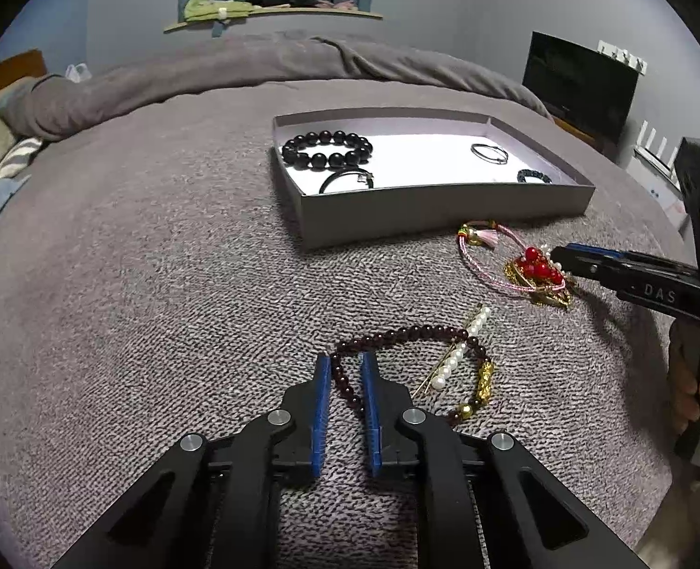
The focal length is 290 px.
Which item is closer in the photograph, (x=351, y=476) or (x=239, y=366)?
(x=351, y=476)

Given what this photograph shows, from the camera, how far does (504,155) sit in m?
0.299

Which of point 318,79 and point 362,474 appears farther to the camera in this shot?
point 318,79

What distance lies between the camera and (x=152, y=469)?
0.161ft

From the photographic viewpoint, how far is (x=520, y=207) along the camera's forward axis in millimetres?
188

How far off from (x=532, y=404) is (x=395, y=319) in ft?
0.254

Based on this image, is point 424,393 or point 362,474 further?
point 424,393

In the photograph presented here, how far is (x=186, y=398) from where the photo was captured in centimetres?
9.8

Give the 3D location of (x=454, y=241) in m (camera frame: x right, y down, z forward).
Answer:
(0.067, -0.028, 0.176)

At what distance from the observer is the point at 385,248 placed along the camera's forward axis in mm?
167

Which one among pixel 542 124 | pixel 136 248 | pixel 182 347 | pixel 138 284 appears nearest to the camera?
pixel 182 347

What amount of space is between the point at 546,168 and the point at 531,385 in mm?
282

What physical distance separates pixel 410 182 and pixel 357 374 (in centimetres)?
17.5

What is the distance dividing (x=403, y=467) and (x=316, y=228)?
12.3 centimetres

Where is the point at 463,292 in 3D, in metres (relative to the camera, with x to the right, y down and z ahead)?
(0.061, 0.004, 0.148)

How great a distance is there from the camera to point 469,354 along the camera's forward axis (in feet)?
0.396

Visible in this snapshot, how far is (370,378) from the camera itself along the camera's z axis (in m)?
0.097

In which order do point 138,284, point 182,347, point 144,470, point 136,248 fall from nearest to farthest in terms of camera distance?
1. point 144,470
2. point 182,347
3. point 138,284
4. point 136,248

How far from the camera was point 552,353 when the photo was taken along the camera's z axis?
12.0 centimetres

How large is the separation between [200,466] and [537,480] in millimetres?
84

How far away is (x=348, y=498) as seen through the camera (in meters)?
0.077

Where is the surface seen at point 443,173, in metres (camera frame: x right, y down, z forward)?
(0.087, -0.103, 0.246)

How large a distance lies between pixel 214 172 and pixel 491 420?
278 mm
